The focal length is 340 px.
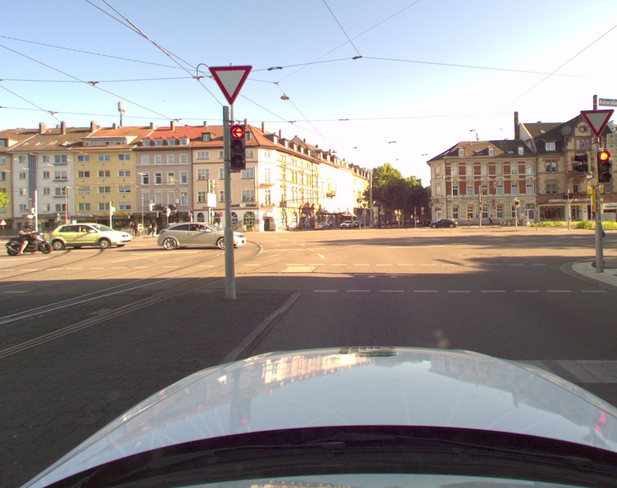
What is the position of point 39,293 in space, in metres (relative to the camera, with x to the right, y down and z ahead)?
(-5.45, 0.97, 8.24)

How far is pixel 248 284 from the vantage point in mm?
8020

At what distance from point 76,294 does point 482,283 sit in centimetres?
856

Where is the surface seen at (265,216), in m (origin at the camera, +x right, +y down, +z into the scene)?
(-6.80, -4.70, 60.62)

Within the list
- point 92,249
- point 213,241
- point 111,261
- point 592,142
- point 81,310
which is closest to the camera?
point 81,310

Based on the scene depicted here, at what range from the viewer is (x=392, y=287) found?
731 centimetres

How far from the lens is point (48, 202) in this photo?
66135 mm

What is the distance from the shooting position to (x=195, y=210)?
61.7 m

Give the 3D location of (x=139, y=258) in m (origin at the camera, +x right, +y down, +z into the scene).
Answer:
(-6.48, 0.51, 14.86)

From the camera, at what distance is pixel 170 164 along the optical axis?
203 feet

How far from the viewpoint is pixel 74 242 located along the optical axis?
2192 centimetres

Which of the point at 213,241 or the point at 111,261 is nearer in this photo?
the point at 111,261

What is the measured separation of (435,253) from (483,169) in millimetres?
47915

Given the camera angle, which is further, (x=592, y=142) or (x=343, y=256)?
(x=592, y=142)

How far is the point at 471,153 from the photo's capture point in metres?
53.4

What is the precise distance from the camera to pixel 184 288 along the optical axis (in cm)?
795

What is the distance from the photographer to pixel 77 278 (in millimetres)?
10290

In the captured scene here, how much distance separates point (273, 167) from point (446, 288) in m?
55.7

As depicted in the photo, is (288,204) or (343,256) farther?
(288,204)

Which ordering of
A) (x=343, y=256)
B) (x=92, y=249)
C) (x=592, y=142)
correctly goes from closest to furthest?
(x=343, y=256) → (x=92, y=249) → (x=592, y=142)

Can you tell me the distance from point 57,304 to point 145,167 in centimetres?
6183

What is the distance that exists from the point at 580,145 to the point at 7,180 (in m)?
100

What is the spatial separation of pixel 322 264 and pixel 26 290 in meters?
6.91
